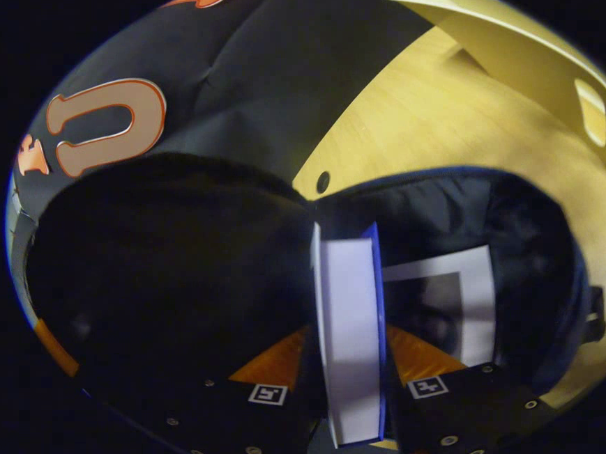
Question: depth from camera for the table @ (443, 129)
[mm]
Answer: 214 millimetres.

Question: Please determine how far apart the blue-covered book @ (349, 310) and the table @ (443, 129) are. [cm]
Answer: 26.6 centimetres.

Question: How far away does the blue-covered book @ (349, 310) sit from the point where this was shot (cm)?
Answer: 10.8 centimetres.

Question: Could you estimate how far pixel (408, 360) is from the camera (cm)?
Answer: 8.5 centimetres.

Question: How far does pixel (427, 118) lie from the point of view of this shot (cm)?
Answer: 23.7 centimetres.

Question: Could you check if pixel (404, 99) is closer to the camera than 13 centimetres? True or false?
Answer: False.

